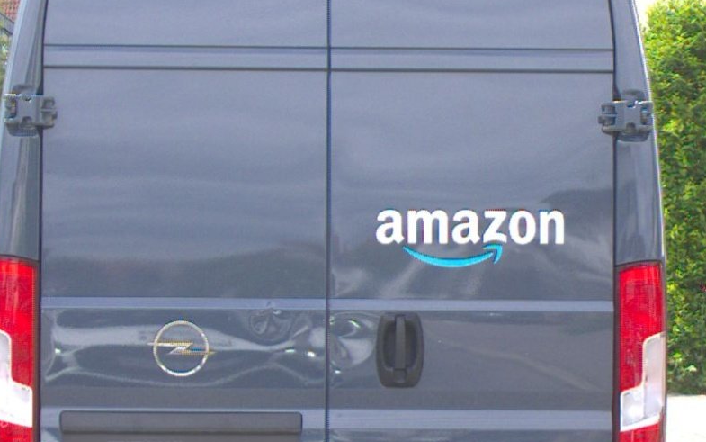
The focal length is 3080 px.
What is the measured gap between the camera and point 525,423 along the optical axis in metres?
8.72

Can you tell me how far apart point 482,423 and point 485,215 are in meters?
0.58

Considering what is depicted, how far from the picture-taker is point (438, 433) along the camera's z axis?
8.70 metres

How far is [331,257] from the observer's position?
8.68 meters

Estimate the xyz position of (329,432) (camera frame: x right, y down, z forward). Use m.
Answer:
(-0.07, 0.59, 8.69)

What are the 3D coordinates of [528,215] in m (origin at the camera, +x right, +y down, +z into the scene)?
(0.50, -0.01, 8.74)

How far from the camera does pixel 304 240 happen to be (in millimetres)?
8681

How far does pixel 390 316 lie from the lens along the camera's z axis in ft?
28.6

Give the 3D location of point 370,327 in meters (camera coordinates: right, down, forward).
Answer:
(0.05, 0.30, 8.68)

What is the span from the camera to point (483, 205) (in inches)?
344

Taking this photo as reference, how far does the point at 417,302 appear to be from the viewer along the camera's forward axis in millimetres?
8672

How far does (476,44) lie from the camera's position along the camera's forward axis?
345 inches

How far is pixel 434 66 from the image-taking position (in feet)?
28.7
